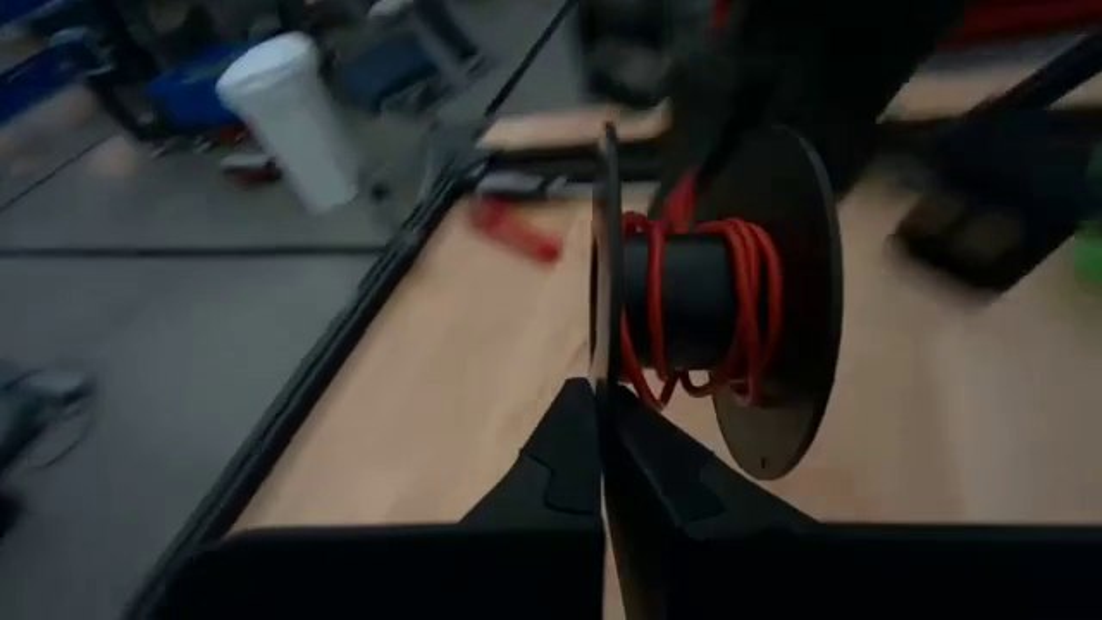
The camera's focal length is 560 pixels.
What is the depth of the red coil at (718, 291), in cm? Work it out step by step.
Physical size ≈ 2.7 cm
Edge pixels: (646, 291), (782, 291)
Size in the image = 782 − 646 = 136 px
Distance from the camera = focal length × physical size ÷ size in the image = 560 × 2.7 ÷ 136 = 11.1 cm
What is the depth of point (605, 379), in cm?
9.7
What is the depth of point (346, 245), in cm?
224.4
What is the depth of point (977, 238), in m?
0.179
